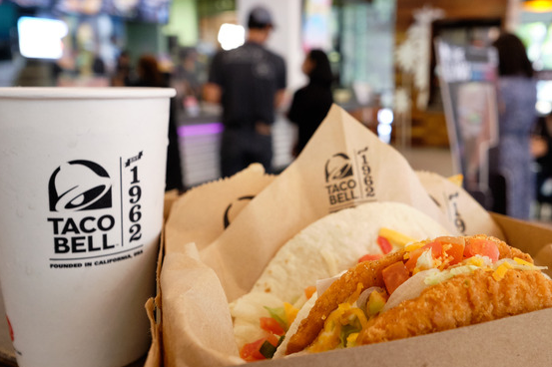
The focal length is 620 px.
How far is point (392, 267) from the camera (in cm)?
79.1
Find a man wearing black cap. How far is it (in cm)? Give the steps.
Location: (248, 96)
Edge pixels: (238, 172), (258, 6)
Size in the image = sqrt((258 - 238)^2 + (172 - 6)^2) = 167 px
Real size: about 100.4 cm
Depth = focal length * real size / size in the image = 620 * 100.4 / 167 = 372.7 cm
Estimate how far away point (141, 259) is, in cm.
87.2
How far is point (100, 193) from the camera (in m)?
0.79
